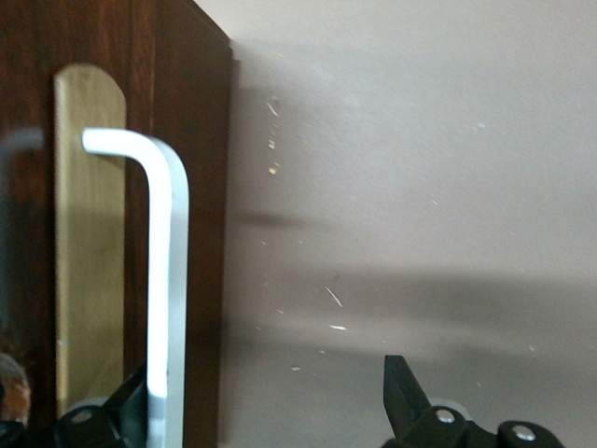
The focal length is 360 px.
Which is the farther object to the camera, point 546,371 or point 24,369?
point 546,371

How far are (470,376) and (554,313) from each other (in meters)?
0.068

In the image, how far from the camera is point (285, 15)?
0.250 m

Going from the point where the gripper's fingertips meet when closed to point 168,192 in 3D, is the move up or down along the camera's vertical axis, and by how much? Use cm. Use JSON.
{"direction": "up", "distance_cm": 7.4}

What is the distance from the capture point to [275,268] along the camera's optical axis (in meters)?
0.268

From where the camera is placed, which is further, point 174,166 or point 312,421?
point 312,421

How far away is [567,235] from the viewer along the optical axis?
0.226 meters

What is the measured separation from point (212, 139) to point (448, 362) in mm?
220

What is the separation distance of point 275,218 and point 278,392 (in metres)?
0.134

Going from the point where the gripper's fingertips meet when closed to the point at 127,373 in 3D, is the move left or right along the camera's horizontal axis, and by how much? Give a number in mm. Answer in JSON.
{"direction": "left", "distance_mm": 62}

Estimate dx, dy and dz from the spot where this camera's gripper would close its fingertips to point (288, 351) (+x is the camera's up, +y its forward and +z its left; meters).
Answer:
(-0.031, 0.108, -0.001)

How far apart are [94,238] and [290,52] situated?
18.6cm

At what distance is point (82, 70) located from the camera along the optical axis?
13.0 centimetres

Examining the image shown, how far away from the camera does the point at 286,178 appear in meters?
0.261

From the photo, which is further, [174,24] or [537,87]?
[537,87]

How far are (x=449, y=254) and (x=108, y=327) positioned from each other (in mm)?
203

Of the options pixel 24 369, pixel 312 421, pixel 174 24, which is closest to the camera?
pixel 24 369

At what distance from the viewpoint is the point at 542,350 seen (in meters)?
0.235

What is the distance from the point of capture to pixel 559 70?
0.717ft

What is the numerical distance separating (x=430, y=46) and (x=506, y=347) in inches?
8.07

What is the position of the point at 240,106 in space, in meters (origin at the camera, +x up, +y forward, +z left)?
(0.088, 0.263, 0.045)

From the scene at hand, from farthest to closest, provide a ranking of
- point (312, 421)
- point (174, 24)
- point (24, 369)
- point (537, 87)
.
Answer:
point (312, 421), point (537, 87), point (174, 24), point (24, 369)

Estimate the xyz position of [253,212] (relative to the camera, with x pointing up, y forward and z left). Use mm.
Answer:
(12, 268, 36)

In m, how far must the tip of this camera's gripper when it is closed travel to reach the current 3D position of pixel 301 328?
0.106

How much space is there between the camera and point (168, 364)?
0.121m

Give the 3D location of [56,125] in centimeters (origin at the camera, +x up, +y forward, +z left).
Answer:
(3.5, 12.3, 8.4)

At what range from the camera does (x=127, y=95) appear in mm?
151
